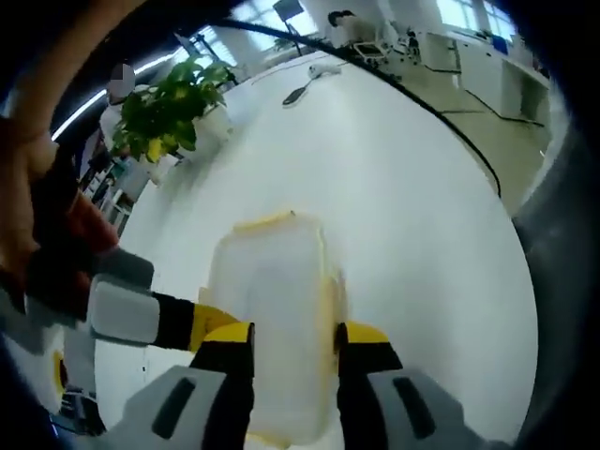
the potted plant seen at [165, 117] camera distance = 13.2 in
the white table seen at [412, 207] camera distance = 7.6 in
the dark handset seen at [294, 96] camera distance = 19.3 in
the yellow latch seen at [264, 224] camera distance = 10.8 in
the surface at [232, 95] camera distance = 42.1 in
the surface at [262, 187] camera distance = 12.7 in
